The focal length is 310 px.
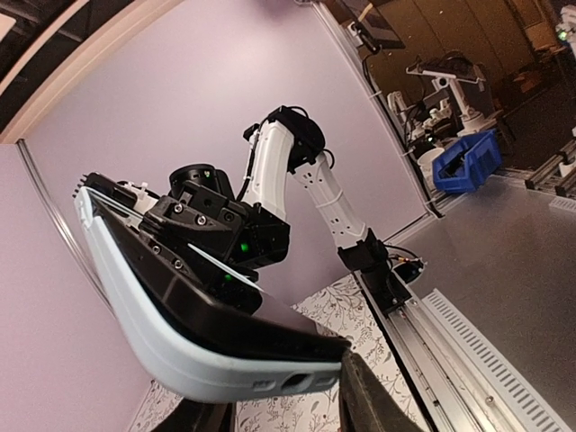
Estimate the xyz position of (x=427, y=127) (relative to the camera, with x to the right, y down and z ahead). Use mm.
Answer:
(611, -361, 1184)

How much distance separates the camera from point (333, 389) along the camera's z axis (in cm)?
46.4

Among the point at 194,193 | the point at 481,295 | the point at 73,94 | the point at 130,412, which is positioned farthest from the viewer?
the point at 73,94

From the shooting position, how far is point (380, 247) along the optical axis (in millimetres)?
604

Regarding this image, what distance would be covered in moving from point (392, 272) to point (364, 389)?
2.208ft

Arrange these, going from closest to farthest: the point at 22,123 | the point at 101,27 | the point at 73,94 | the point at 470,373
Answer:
the point at 470,373 → the point at 73,94 → the point at 101,27 → the point at 22,123

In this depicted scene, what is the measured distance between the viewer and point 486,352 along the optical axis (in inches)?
13.56

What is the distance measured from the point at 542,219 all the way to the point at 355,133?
1.710 feet

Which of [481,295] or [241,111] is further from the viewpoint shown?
[241,111]

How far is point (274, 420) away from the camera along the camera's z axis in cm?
46.1

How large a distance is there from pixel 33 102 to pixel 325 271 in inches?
115.69

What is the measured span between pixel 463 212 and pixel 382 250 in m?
0.317

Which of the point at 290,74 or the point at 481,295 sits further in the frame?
the point at 290,74

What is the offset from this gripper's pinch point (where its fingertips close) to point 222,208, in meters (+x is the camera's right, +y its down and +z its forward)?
(-0.051, -0.055, 0.153)

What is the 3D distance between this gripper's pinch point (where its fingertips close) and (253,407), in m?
0.547

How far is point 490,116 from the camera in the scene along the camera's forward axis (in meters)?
1.120

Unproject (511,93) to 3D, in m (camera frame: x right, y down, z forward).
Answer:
(3.291, -1.724, 3.392)

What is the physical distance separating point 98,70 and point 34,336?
0.777 meters

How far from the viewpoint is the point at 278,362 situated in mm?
65

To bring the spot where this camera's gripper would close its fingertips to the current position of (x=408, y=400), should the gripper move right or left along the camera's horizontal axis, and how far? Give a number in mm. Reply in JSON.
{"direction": "right", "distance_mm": 176}

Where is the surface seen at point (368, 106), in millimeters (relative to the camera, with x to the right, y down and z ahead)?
(229, -288, 789)

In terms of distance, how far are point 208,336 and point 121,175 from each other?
906mm

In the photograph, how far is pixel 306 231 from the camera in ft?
2.808

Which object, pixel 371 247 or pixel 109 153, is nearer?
pixel 371 247

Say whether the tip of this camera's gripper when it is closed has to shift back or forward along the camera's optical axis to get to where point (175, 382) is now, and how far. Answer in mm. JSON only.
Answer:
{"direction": "back", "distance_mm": 42}

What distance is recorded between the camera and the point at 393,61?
3377 mm

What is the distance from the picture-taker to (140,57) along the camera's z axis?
75.0 cm
